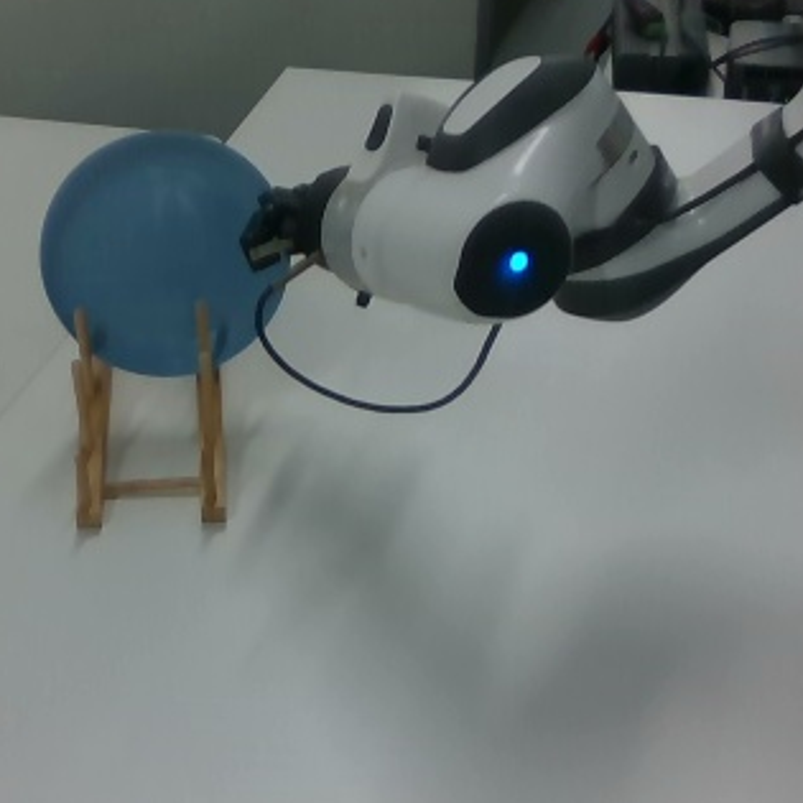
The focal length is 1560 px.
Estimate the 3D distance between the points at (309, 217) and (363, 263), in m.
0.09
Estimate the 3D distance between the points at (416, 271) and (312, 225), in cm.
15.6
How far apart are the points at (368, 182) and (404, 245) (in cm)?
8.7
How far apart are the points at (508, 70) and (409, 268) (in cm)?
14.2
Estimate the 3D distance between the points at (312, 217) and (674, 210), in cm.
23.8
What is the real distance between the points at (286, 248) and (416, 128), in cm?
14.5
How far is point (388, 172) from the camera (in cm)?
99.0
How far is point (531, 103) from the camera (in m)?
0.91
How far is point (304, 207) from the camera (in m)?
1.07
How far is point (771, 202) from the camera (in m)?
0.93
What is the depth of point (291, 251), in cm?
110.2
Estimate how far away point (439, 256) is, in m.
0.90
